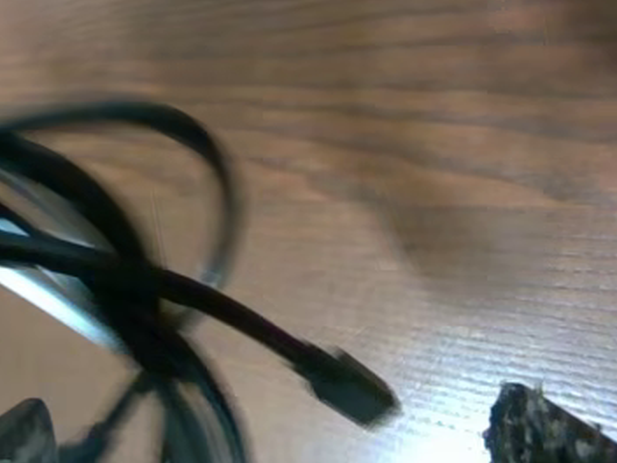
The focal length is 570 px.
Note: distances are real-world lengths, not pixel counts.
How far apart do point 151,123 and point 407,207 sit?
0.152 m

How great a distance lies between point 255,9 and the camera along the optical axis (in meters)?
0.266

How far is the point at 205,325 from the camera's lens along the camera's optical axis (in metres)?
0.280

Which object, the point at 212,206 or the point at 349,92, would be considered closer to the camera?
the point at 349,92

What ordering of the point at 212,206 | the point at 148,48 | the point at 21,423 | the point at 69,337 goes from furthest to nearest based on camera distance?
the point at 69,337
the point at 148,48
the point at 212,206
the point at 21,423

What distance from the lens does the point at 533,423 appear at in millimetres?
83

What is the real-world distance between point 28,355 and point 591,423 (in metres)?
0.325

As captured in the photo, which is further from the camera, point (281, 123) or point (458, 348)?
point (281, 123)

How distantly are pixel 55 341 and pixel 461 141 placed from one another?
0.892ft

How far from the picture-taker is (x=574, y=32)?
196mm

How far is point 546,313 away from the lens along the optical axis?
0.198m

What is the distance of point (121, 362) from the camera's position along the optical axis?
0.311 metres

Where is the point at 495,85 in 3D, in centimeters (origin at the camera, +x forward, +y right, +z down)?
(20.9, 6.5, -5.2)

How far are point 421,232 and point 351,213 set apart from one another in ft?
0.102

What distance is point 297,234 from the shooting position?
251 mm

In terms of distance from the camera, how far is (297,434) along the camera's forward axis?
249mm

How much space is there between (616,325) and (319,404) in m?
0.117

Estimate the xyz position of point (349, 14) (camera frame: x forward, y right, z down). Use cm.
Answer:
(24.0, 1.6, -8.9)

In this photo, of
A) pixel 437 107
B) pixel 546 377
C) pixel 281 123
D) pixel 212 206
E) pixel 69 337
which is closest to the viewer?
pixel 546 377

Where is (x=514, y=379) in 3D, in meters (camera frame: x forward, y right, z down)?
(0.203, 0.071, 0.052)

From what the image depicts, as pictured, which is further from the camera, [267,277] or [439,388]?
[267,277]

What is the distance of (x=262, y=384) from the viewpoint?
0.851ft

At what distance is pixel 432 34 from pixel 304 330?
13.0cm
